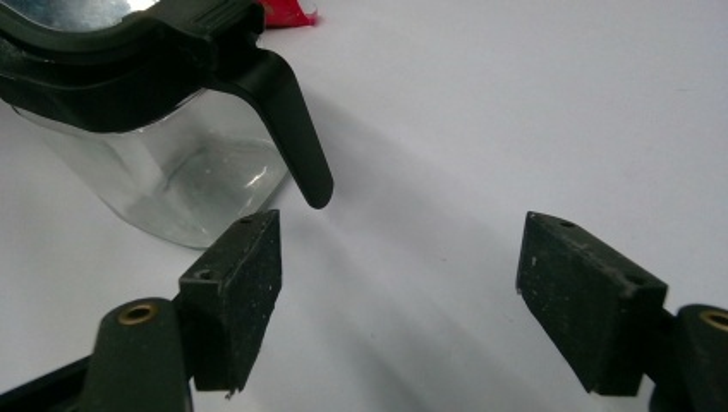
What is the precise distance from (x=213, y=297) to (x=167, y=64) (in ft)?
0.237

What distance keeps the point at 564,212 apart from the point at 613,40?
6.07 inches

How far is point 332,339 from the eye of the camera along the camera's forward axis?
0.425 ft

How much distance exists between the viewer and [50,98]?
100 mm

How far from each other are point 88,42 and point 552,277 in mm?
126

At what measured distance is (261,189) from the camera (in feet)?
0.587

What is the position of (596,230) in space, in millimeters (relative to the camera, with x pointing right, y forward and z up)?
(92, 147, -10)

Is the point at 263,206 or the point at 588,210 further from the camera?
the point at 263,206

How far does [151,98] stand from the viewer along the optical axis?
0.103 metres

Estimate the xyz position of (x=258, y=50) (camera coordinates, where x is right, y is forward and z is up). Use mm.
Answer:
(-31, 110, 46)

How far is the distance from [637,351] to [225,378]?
7.4 cm

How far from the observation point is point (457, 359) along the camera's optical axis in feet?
0.396

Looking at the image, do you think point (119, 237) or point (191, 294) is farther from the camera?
point (119, 237)

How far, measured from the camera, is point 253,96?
104mm

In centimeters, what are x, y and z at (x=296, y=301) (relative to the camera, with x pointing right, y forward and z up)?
(-2.5, 14.0, -3.6)

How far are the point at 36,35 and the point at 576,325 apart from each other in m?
0.143

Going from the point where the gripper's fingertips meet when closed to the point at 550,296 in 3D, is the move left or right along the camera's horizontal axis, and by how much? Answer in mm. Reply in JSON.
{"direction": "right", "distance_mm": 33}

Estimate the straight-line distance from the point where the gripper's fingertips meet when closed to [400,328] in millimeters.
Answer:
40

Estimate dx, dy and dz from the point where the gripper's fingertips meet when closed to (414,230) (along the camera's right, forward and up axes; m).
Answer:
(0.012, 0.043, -0.004)

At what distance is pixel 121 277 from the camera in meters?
0.156

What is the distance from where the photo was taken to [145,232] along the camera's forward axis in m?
0.171

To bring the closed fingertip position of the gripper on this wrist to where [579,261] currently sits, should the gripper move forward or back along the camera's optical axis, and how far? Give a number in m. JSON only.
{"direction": "back", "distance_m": 0.039}

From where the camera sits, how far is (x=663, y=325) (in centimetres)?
6.4

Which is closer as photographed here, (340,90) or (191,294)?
(191,294)

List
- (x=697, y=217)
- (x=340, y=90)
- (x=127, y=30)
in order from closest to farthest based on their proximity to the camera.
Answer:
(x=127, y=30) → (x=697, y=217) → (x=340, y=90)

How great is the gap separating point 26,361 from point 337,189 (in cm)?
13.5

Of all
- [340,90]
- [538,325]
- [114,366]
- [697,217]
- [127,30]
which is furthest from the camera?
[340,90]
